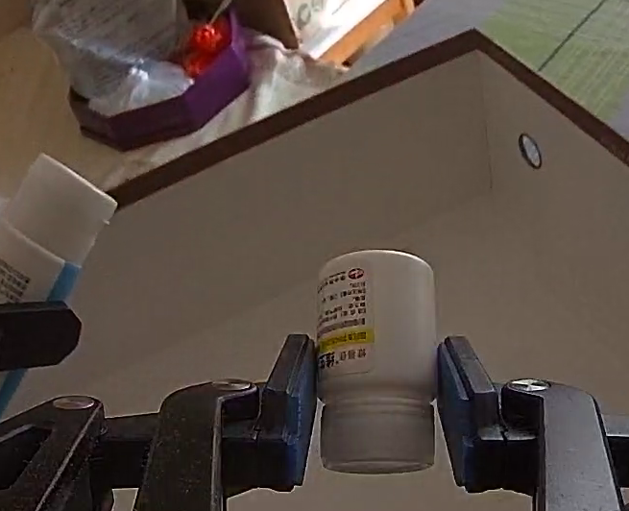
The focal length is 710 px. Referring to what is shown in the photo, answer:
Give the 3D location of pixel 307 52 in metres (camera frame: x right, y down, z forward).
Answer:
(-0.013, -0.329, 1.138)

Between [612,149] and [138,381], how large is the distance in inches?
11.29

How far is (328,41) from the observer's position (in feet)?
4.213

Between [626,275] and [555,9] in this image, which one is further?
[555,9]

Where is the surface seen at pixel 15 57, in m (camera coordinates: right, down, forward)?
(-0.679, -0.427, 1.470)

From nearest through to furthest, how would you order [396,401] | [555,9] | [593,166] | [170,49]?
[396,401]
[593,166]
[555,9]
[170,49]

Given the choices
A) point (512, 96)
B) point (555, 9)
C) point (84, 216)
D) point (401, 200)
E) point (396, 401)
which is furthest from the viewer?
point (555, 9)

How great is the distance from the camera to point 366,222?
41.9 cm

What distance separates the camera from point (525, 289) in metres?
0.385

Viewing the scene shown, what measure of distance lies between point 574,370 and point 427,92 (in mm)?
165

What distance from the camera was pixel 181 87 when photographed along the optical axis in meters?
1.062

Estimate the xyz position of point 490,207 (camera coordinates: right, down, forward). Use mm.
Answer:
(107, -28, 431)

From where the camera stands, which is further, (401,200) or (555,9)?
(555,9)

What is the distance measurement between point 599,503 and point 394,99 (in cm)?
32.0

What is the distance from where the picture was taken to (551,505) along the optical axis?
0.226 ft

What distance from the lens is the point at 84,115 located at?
3.652 ft

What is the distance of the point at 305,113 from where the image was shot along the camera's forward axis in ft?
1.166

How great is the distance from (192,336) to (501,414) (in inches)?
13.24

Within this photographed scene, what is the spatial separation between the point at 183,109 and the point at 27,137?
1.189ft

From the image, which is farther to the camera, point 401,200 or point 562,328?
point 401,200

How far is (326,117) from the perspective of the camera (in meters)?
0.359

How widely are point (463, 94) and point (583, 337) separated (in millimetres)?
148

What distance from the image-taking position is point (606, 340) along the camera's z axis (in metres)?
0.348
